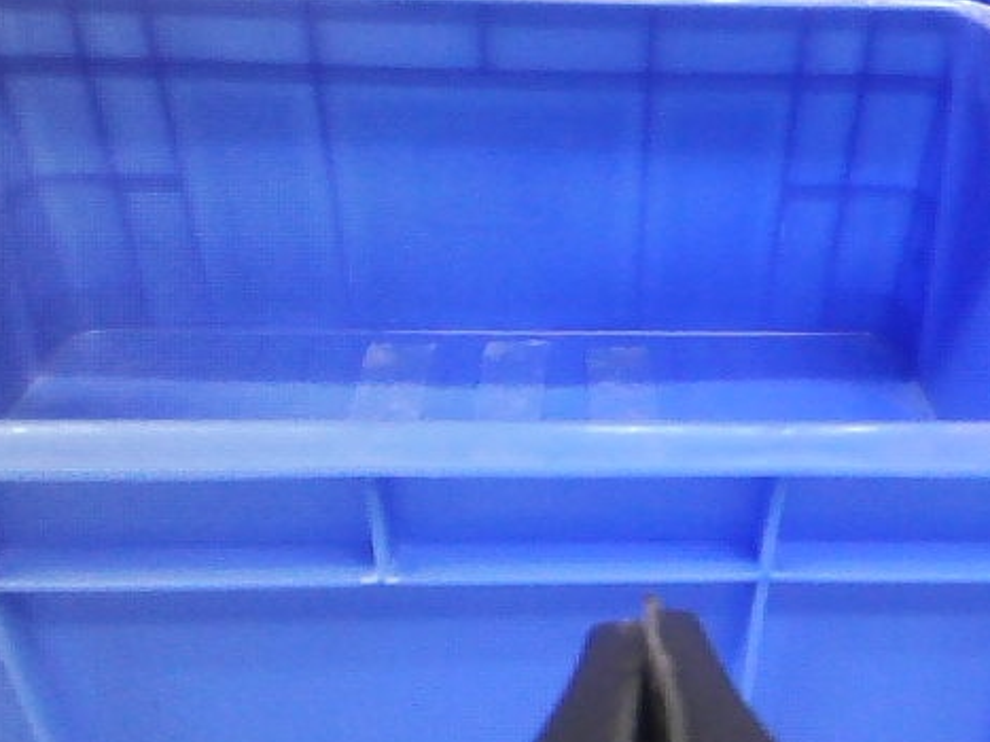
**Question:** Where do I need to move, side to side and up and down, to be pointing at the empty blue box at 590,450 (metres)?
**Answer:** left 0.008m, then up 0.006m

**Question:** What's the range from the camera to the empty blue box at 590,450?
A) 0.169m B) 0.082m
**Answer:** A) 0.169m

